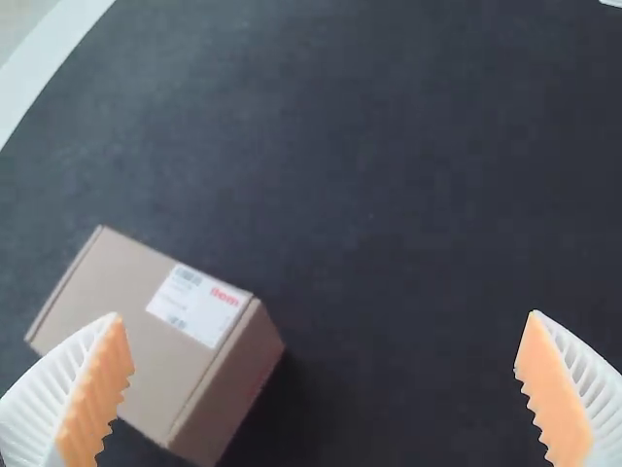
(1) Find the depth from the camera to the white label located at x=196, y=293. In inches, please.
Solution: Looks like 14.9 in.
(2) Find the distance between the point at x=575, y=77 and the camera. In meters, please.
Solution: 0.576 m, roughly.
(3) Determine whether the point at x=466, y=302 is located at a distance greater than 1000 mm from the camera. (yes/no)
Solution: No
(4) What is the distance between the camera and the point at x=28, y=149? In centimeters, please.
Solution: 67.9 cm from the camera.
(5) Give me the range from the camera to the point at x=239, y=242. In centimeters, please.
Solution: It's 51.4 cm away.
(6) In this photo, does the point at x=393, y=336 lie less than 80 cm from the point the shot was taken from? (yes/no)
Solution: Yes
